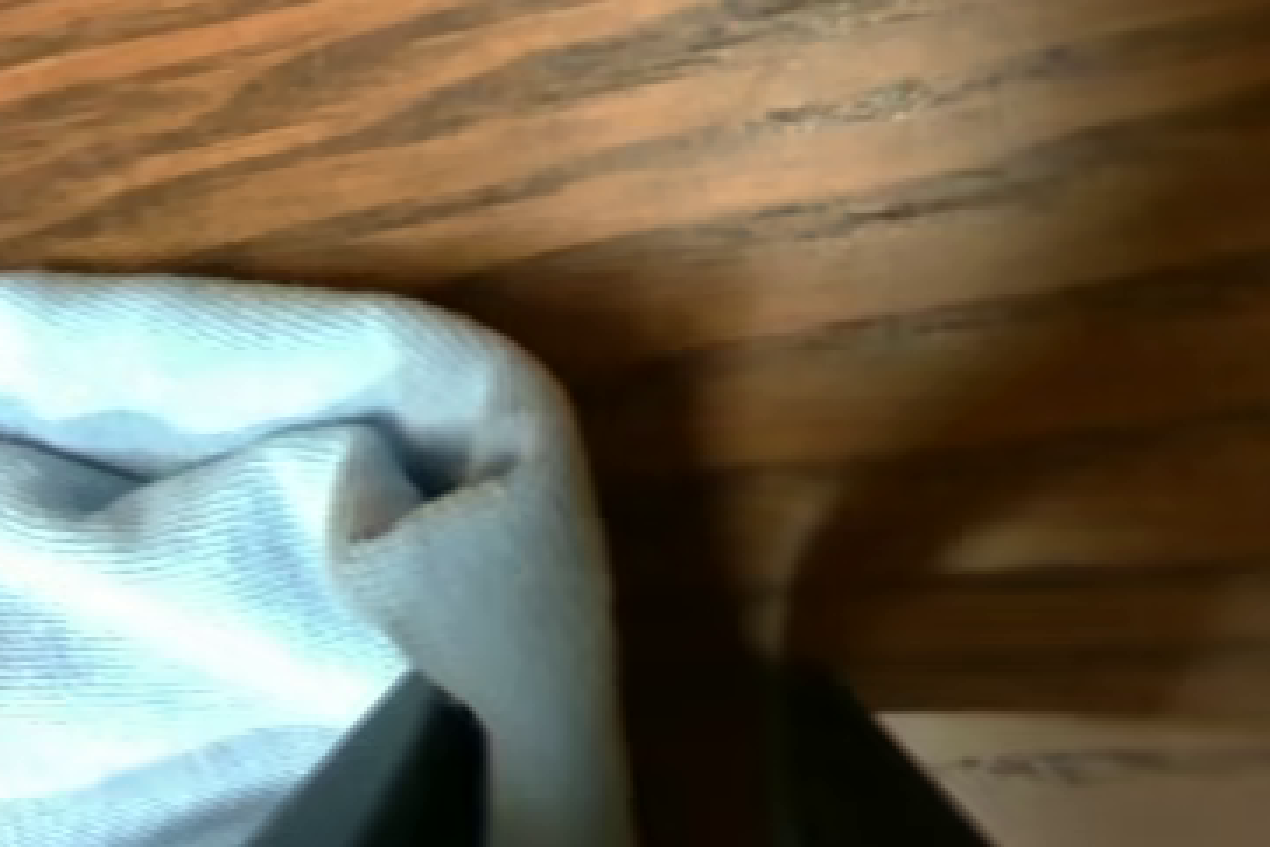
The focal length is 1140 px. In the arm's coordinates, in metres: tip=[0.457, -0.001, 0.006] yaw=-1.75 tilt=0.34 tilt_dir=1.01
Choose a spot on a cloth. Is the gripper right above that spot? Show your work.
Cloth: at (1, 551)
Spot straight below the gripper: (613, 720)
Error right in the image ≈ -0.061 m
Error up in the image ≈ 0.006 m
Image right, in the arm's axes = (cos(yaw), sin(yaw)) = (cos(-1.75), sin(-1.75)) = (-0.178, -0.984)
Image up, in the arm's axes = (-sin(yaw), cos(yaw)) = (0.984, -0.178)
Move = error right · image right + error up · image up = -0.061 · (-0.178, -0.984) + 0.006 · (0.984, -0.178) = (0.017, 0.059) m
Goal = tip + move = (0.457, -0.001) + (0.017, 0.059) = (0.474, 0.058) m
Distance to move = √(0.017² + 0.059²) = 0.061 m
Lined up (within 0.02 m)? 0.061 ≥ 0.02, so no
